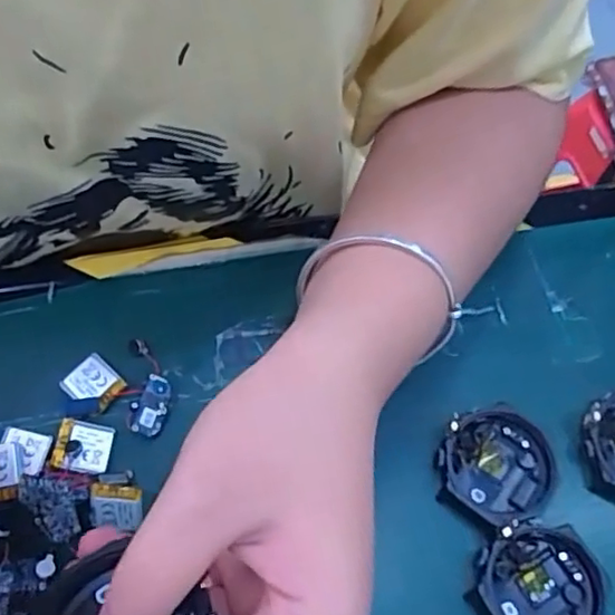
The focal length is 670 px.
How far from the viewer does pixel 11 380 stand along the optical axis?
30.1 centimetres

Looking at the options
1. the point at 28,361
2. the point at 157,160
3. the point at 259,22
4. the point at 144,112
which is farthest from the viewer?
the point at 28,361

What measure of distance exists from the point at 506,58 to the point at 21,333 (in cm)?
24.7

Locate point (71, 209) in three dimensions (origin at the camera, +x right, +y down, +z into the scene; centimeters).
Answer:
(-10.2, -4.3, 28.6)

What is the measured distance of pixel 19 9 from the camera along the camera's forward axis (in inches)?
8.47

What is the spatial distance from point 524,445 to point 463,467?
0.101 feet

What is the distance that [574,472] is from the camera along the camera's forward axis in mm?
316

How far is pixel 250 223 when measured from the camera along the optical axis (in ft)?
1.152

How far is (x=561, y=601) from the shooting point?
286 mm

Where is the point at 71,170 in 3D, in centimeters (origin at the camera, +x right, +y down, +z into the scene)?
(-9.8, -5.7, 27.3)

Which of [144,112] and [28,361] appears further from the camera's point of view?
[28,361]

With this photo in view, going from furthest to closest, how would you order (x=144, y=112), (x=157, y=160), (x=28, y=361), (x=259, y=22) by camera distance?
1. (x=28, y=361)
2. (x=157, y=160)
3. (x=144, y=112)
4. (x=259, y=22)

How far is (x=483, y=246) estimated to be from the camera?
11.38 inches

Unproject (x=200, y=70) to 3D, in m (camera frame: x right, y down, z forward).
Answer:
(-0.038, -0.084, 0.238)

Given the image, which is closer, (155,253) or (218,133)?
(218,133)

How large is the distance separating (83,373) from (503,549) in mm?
197

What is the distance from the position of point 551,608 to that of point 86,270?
0.844 ft

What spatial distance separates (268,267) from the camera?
337 millimetres

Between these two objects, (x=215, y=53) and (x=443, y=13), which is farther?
(x=443, y=13)

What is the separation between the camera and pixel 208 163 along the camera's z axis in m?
0.276

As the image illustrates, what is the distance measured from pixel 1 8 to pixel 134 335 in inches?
6.04

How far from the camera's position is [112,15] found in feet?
0.723

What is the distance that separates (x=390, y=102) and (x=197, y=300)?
0.131 m
